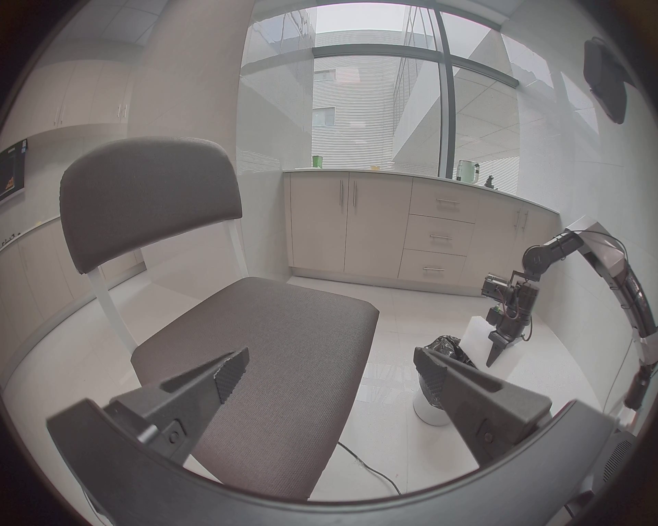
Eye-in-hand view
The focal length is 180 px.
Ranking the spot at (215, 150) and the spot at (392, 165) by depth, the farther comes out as the spot at (392, 165).
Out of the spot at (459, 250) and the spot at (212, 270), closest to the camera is the spot at (212, 270).
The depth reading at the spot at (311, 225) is 115 cm.
